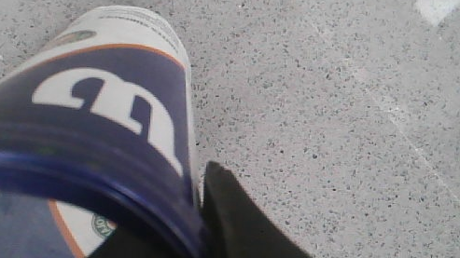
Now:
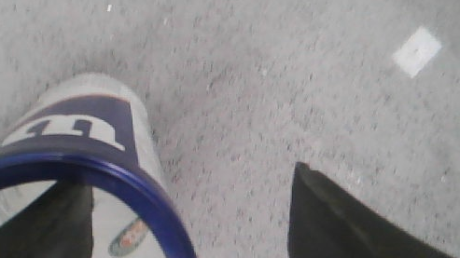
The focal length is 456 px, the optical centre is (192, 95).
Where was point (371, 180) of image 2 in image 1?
[418, 114]
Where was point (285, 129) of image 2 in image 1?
[324, 55]
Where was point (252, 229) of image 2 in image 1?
[284, 162]
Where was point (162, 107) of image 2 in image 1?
[189, 26]
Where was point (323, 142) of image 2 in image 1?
[366, 71]
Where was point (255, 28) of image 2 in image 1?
out of view
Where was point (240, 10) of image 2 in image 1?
out of view
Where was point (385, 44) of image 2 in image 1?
out of view
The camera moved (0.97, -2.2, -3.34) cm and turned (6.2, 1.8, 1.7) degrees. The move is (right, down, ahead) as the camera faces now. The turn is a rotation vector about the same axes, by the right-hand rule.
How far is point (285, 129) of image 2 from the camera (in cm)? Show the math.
In image 1: (324, 55)
Lens distortion: small
With the camera's turn undone = (324, 55) rotated by (-6.2, -1.8, -1.7) degrees = (308, 101)
Disparity in y = 101 - 129 = -28 px
Pixels from centre = 101 - 95 = 6 px
Depth = (focal length * move down - pixels from centre * move ahead) / disparity = (456 * (-2.2) - 6 * (-3.34)) / (-28) = (-1003.2 - (-20.04)) / (-28) = -983.16 / (-28) = 35.1 cm
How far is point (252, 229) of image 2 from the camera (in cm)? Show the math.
In image 1: (284, 162)
Lens distortion: small
With the camera's turn undone = (284, 162) rotated by (-6.2, -1.8, -1.7) degrees = (274, 210)
Disparity in x = 274 - 252 = 22 px
Pixels from centre = 274 - 192 = 82 px
Depth = (focal length * move right - pixels from centre * move ahead) / disparity = (456 * 0.97 - 82 * (-3.34)) / 22 = (442.32 - (-273.88)) / 22 = 716.2 / 22 = 32.6 cm
